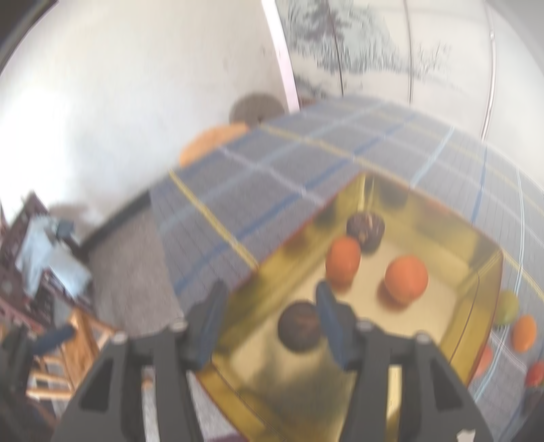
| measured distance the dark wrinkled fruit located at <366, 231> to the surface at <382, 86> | 117.9 cm |
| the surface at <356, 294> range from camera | 16.5 cm |
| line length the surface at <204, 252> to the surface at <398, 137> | 37.9 cm |
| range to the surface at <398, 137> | 30.8 cm |
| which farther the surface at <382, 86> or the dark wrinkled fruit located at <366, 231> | the surface at <382, 86> |
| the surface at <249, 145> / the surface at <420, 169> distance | 30.5 cm |
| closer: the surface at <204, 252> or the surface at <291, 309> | the surface at <291, 309> |
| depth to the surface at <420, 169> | 24.5 cm |
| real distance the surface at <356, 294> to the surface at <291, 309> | 6.3 cm |
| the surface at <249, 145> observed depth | 37.5 cm |
